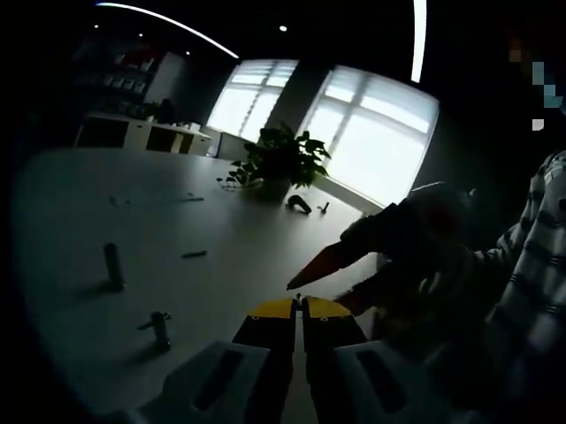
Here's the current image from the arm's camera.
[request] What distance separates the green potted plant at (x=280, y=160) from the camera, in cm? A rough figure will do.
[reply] 82cm.
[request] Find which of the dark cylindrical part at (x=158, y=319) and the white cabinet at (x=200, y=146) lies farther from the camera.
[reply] The white cabinet.
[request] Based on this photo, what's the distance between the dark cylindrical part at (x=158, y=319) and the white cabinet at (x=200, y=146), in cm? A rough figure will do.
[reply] 328cm.
